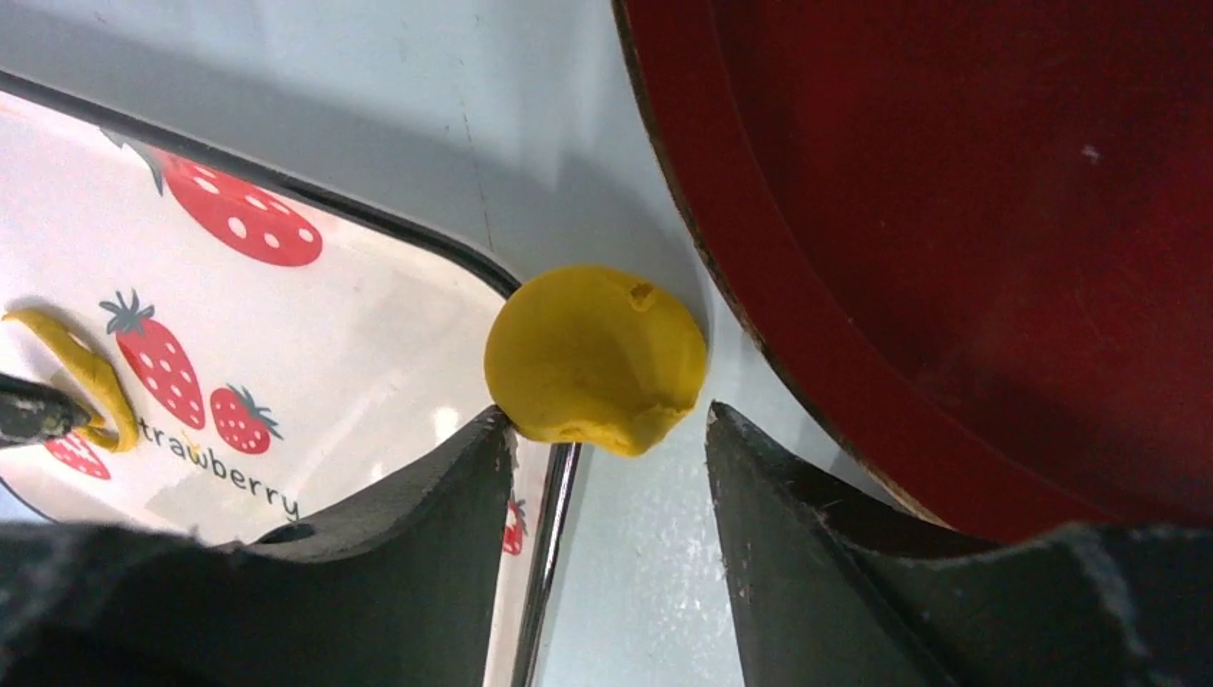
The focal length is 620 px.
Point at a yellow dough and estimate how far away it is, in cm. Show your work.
Position in the image: (595, 351)
Edges: (487, 339), (704, 376)
Size in the image = sqrt((704 - 487)^2 + (376 - 339)^2) = 220 px
Real size ≈ 5.3 cm
Distance = focal length * real size / size in the image = 620 * 5.3 / 220 = 14.9 cm
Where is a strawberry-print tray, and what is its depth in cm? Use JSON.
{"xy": [288, 329], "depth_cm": 21.6}
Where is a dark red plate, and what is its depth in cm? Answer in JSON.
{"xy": [937, 158], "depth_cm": 11.5}
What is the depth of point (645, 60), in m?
0.107
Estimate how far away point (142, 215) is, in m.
0.220
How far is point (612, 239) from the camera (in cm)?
15.4
